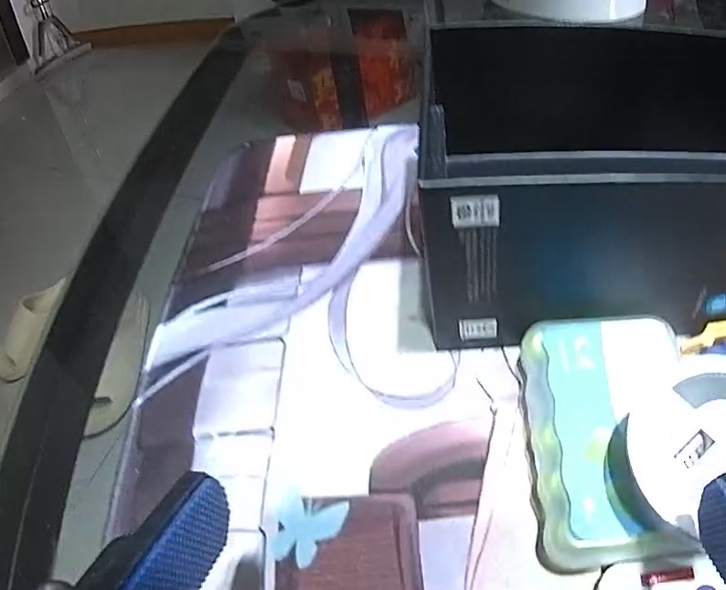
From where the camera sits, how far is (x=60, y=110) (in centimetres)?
159.7

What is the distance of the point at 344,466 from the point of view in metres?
0.173

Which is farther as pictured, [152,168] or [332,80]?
[332,80]

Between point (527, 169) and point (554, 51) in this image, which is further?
point (527, 169)

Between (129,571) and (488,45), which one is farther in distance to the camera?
(488,45)

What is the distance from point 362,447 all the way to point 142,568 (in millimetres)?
106

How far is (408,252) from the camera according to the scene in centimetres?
23.3

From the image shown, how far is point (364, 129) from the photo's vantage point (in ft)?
1.037

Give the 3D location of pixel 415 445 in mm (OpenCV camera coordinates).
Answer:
(16, 48, 174)

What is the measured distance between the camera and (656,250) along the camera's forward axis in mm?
150

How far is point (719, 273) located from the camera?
155 millimetres

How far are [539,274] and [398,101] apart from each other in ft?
0.674

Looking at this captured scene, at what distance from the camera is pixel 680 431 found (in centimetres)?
12.4

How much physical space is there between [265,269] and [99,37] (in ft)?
7.326

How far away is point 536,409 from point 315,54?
0.350 meters

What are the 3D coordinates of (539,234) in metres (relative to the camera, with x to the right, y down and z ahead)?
(0.049, -0.017, 0.151)

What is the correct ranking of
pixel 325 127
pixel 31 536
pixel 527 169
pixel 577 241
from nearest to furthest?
pixel 577 241 < pixel 31 536 < pixel 527 169 < pixel 325 127

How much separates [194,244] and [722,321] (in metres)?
0.230

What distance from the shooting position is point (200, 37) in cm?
169.0

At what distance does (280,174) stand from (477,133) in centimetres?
10.3

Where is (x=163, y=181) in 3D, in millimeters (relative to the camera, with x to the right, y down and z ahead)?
(-122, -68, 320)

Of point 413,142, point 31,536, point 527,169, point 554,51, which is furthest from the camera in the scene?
point 413,142

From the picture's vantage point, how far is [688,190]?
0.438 ft
